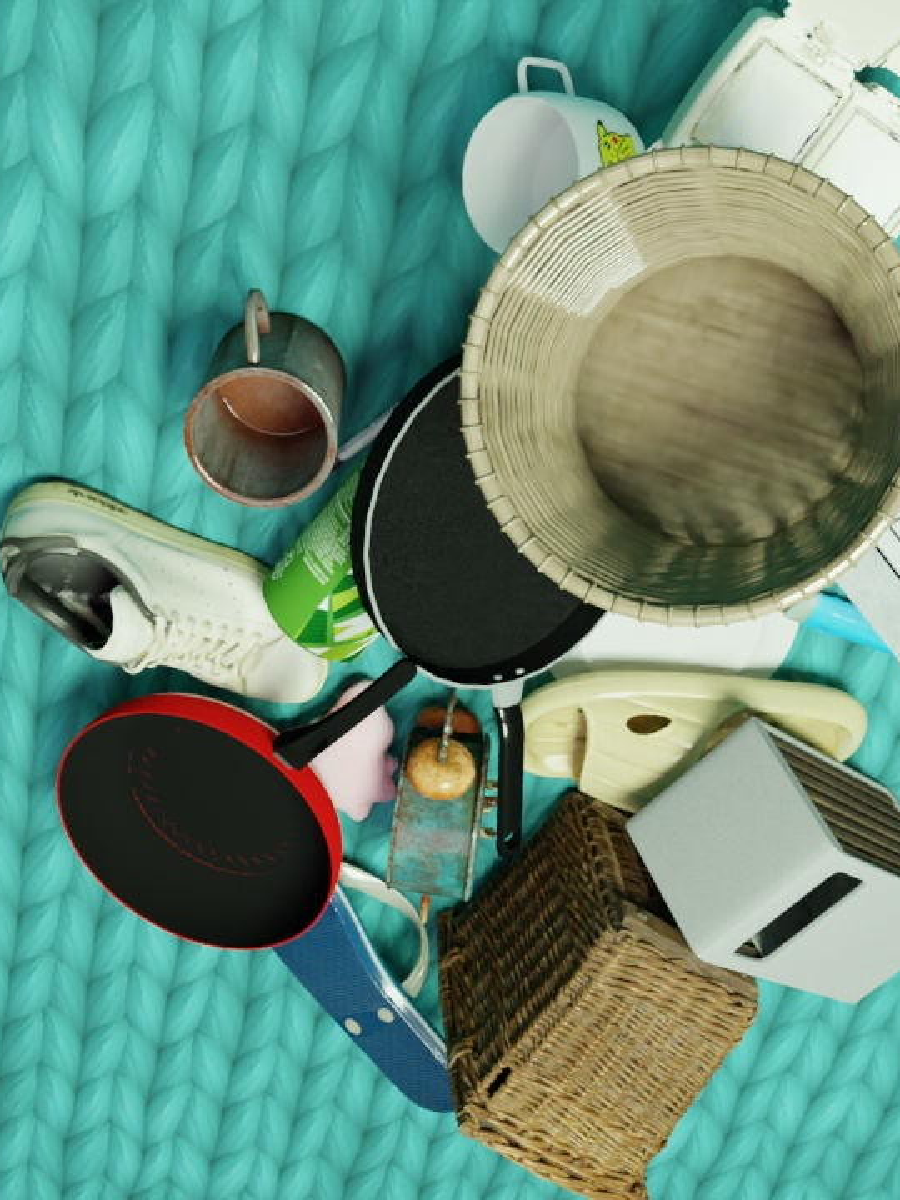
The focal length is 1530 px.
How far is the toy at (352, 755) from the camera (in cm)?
110.5
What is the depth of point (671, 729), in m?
1.039
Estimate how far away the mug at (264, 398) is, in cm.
93.3
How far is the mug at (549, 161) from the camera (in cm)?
87.5
